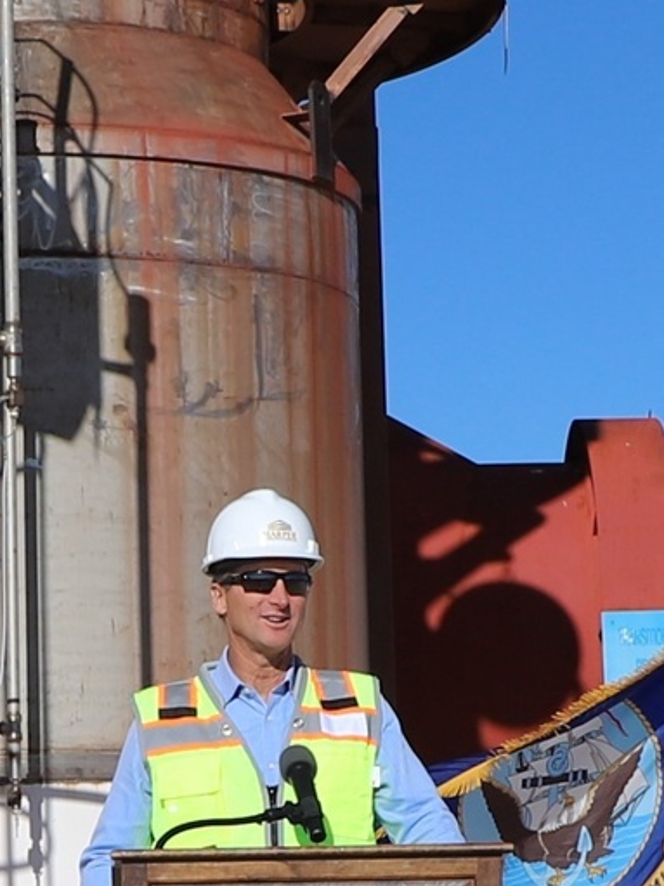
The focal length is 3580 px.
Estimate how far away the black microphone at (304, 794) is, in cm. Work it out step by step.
Edges: (292, 745), (309, 844)
Actual size across the view ≈ 25.5 cm
Apparent size = √((309 - 292)² + (844 - 745)²) = 100 px
Distance from the camera = focal length × actual size / apparent size = 3580 × 25.5 / 100 = 912.9 cm
